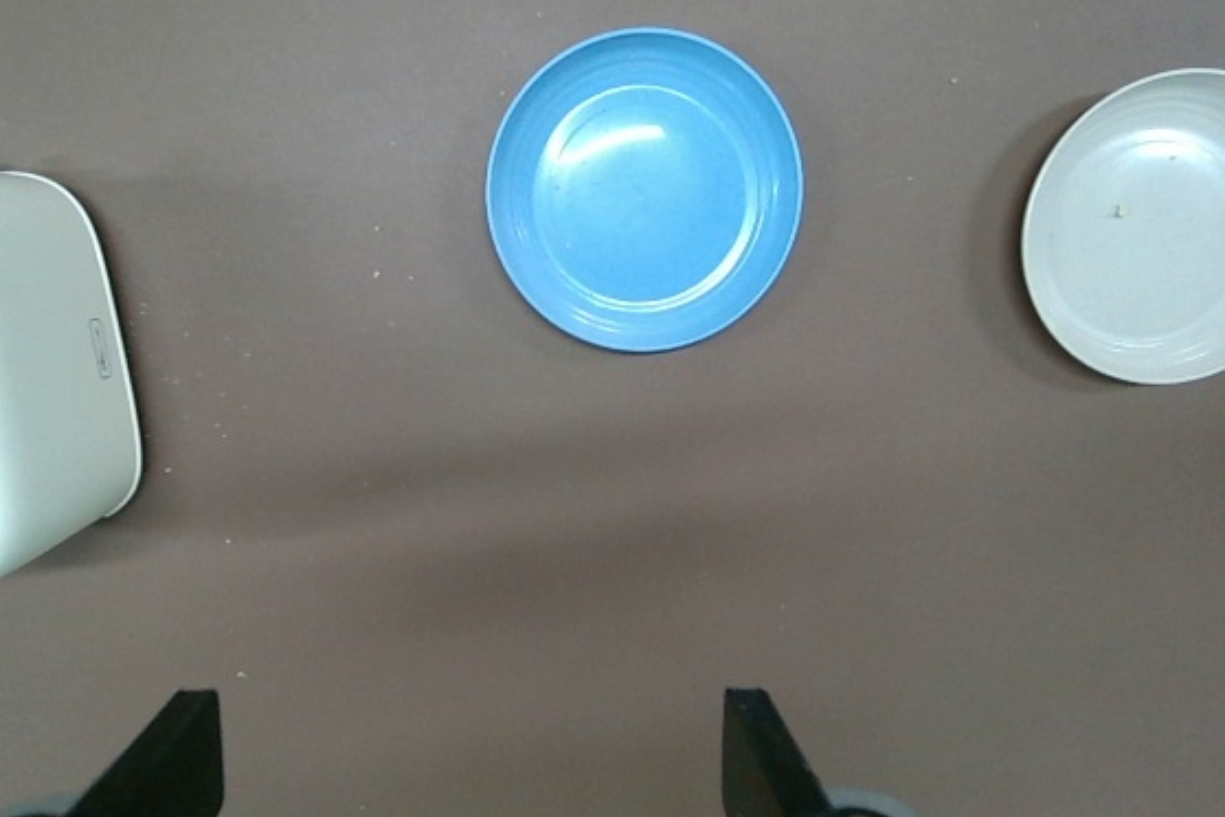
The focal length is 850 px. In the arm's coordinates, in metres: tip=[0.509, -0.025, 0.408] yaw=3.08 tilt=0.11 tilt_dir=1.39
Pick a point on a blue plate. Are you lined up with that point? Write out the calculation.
Blue plate: at (646, 157)
Going straight down, the gripper lands at: (521, 356)
Offset right in the picture ~ 0.083 m
Offset up in the picture ~ 0.128 m
Picture right, in the arm's axes = (cos(yaw), sin(yaw)) = (cos(3.08), sin(3.08)) = (-0.998, 0.062)
Picture up, in the arm's axes = (-sin(yaw), cos(yaw)) = (-0.062, -0.998)
Move = offset right * picture right + offset up * picture up = 0.083 * (-0.998, 0.062) + 0.128 * (-0.062, -0.998) = (-0.091, -0.123) m
Goal = tip + move = (0.509, -0.025) + (-0.091, -0.123) = (0.418, -0.148) m
Distance to move = sqrt((-0.091)**2 + (-0.123)**2) = 0.153 m
Lined up (within 0.02 m)? 0.153 >= 0.02, so no
